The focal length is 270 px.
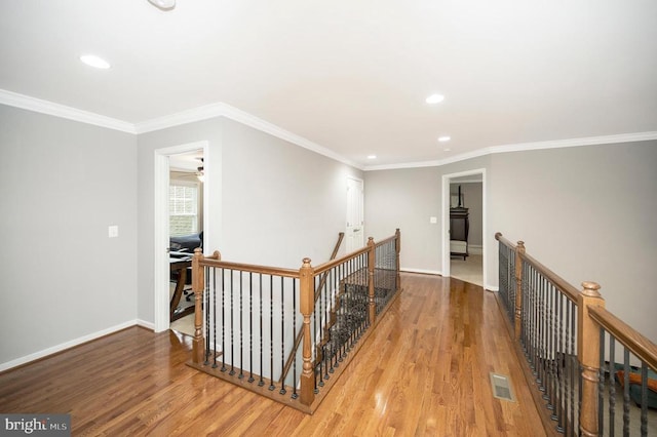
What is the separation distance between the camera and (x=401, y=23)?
1.61 m

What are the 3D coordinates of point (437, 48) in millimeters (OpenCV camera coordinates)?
(754, -1171, 1858)

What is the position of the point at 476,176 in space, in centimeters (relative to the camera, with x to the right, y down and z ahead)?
(430, -120, 781)

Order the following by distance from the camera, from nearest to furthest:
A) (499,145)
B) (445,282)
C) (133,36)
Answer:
(133,36), (499,145), (445,282)

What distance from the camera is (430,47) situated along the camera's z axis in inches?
72.6

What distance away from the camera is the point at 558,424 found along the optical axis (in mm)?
1714

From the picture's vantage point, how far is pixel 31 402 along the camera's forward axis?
2.07 meters

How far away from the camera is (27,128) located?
8.57 feet

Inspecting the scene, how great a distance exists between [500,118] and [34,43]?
428 cm

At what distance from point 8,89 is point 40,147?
523 mm

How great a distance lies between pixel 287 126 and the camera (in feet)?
11.6

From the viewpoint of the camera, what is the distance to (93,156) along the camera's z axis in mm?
3084

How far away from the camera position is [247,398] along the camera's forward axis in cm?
208

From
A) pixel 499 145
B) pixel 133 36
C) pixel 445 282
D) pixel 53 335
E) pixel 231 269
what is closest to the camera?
pixel 133 36

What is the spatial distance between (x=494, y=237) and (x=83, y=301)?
5.94m

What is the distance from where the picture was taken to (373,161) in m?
6.02

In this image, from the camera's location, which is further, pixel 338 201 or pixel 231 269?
pixel 338 201

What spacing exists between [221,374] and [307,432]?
3.25ft

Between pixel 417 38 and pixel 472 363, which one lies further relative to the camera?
pixel 472 363

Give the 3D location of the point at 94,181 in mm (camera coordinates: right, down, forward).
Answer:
(-2676, -429, 3090)

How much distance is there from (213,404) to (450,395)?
1.81 metres

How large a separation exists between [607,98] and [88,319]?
5.99 m
